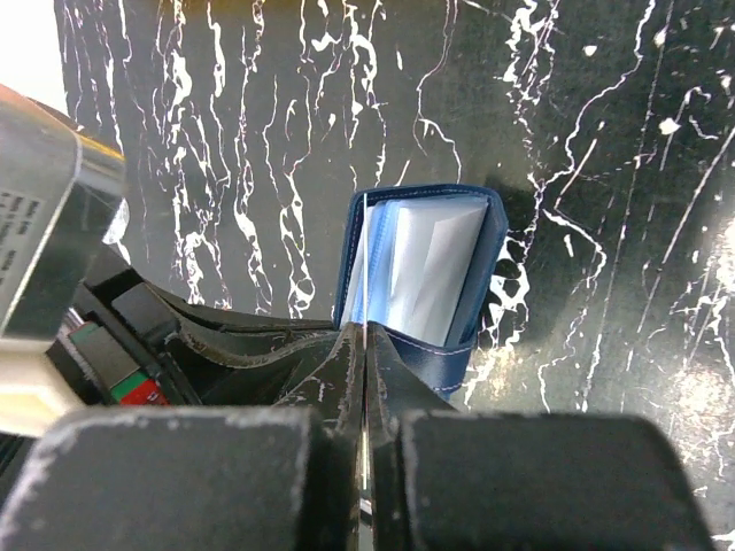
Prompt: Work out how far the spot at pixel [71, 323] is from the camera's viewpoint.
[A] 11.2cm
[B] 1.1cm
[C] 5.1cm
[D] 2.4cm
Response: [A] 11.2cm

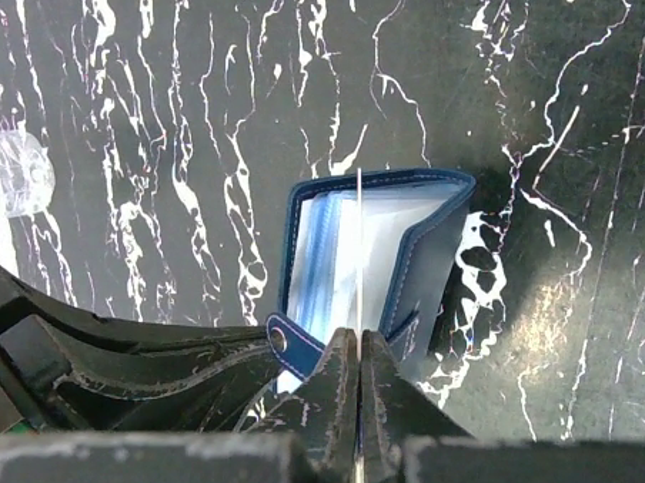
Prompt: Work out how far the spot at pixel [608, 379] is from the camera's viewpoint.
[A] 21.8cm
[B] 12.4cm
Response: [A] 21.8cm

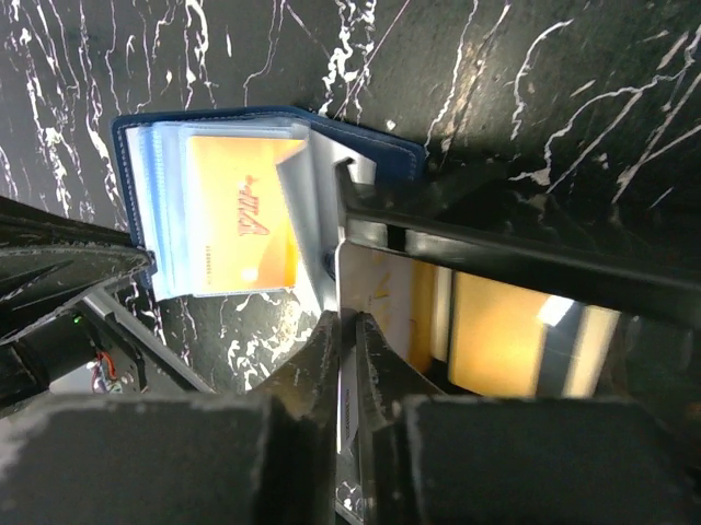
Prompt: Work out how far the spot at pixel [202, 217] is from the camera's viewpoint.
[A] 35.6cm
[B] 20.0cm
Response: [B] 20.0cm

